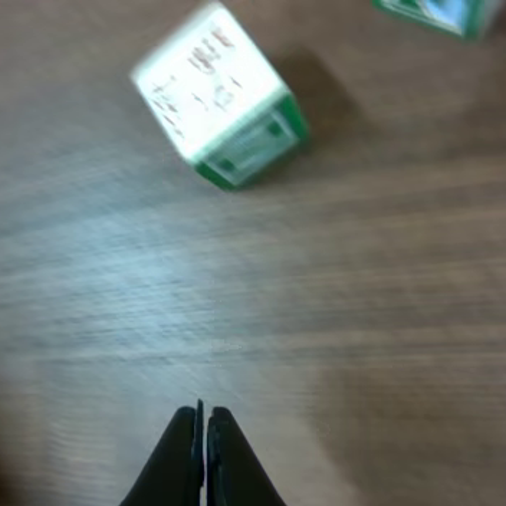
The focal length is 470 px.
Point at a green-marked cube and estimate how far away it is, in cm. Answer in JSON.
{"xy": [219, 98], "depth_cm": 11.3}
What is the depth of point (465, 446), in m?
0.115
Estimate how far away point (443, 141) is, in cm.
12.3
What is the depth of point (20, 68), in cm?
18.4
